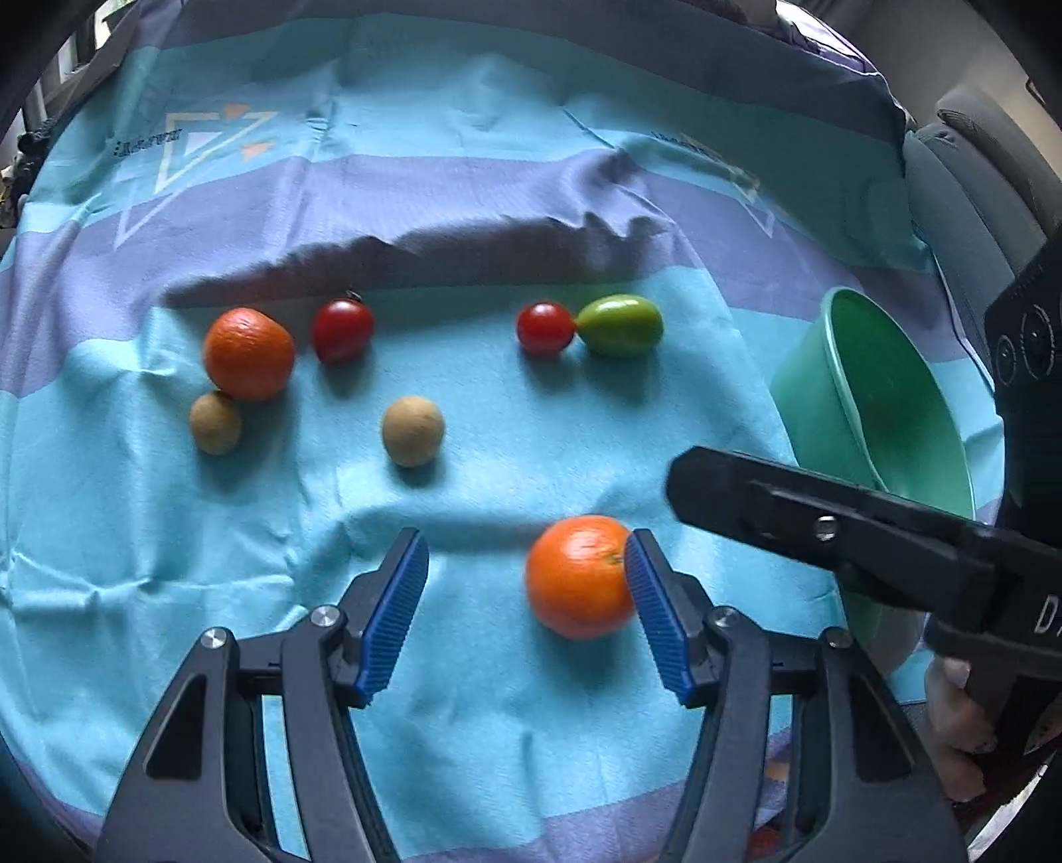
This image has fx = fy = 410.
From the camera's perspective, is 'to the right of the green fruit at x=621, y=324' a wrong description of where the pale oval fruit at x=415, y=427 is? yes
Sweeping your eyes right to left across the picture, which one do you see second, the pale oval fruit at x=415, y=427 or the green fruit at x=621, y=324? the pale oval fruit
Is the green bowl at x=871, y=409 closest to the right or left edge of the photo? right
